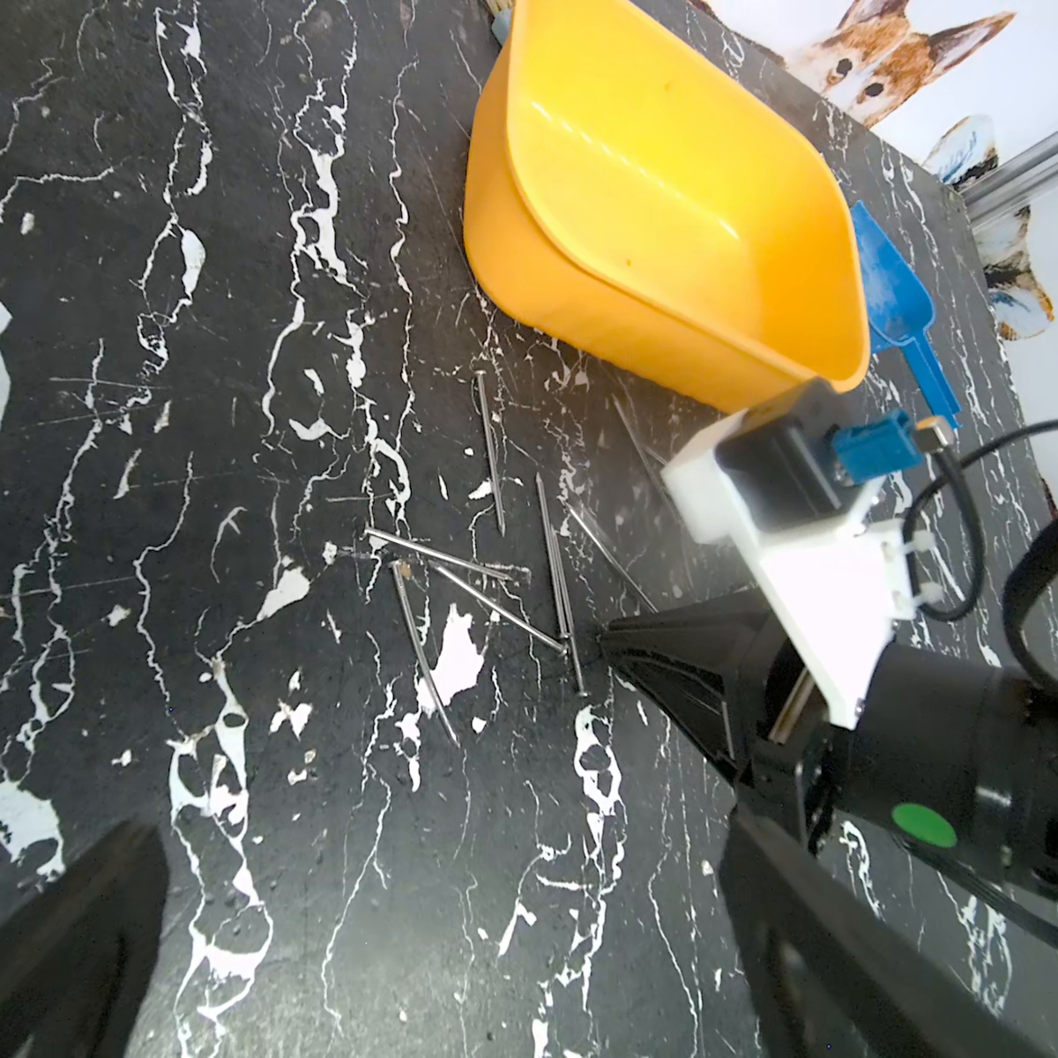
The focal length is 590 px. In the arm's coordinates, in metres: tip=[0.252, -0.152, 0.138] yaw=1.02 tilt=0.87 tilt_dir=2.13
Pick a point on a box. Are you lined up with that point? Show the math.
Box: pixel (663, 201)
Spot straight below the gripper: (274, 772)
Error right in the image ≈ 0.216 m
Error up in the image ≈ 0.306 m
Image right, in the arm's axes = (cos(yaw), sin(yaw)) = (cos(1.02), sin(1.02)) = (0.523, 0.852)
Image up, in the arm's axes = (-sin(yaw), cos(yaw)) = (-0.852, 0.523)
Move = error right × image right + error up × image up = 0.216 × (0.523, 0.852) + 0.306 × (-0.852, 0.523) = (-0.148, 0.344) m
Target = tip + move = (0.252, -0.152) + (-0.148, 0.344) = (0.104, 0.192) m
Length of the move = √((-0.148)² + 0.344²) = 0.374 m
Lined up (within 0.02 m)? 0.374 ≥ 0.02, so no
